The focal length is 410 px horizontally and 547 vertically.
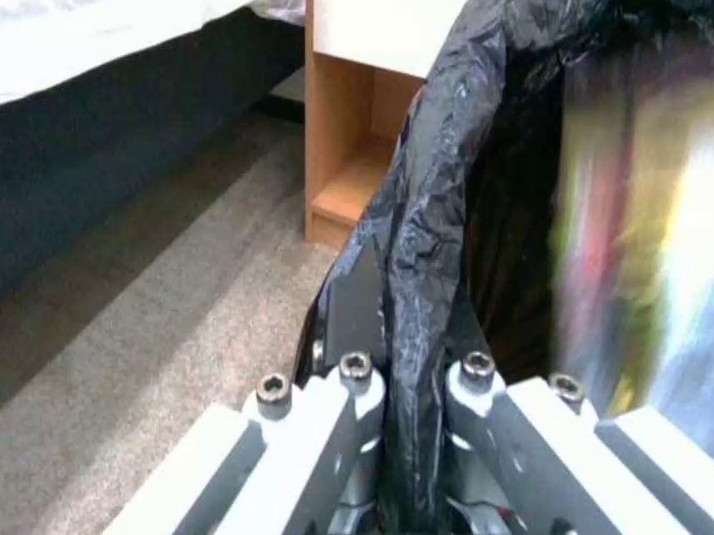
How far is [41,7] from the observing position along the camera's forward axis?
0.31 meters

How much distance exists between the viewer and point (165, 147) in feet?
1.79

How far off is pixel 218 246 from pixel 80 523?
0.41m

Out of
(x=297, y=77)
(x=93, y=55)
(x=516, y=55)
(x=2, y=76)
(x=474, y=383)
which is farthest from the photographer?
(x=297, y=77)

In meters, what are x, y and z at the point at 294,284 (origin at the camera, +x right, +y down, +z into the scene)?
(-0.112, 0.022, 0.726)

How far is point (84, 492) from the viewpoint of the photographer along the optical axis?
468 mm

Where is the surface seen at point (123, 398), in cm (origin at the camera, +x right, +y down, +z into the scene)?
(-32.2, 13.5, 55.1)

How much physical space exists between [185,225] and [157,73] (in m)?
0.34

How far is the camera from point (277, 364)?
60.6cm

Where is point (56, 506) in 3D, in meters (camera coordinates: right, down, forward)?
(-0.345, 0.206, 0.454)

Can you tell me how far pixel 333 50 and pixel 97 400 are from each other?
507 mm

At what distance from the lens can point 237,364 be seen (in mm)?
604

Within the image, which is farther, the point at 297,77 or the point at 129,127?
the point at 297,77

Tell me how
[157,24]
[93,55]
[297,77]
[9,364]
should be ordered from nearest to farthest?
[93,55] → [157,24] → [9,364] → [297,77]

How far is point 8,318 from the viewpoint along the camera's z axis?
618mm

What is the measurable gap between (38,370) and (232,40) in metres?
0.46

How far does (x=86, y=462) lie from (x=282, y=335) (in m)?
0.28

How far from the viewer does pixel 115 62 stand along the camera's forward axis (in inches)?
17.26

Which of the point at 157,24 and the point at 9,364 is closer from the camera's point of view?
the point at 157,24

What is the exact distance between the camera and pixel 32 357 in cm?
57.7

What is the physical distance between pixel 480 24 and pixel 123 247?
789 millimetres

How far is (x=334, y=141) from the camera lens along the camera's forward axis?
79.3 cm
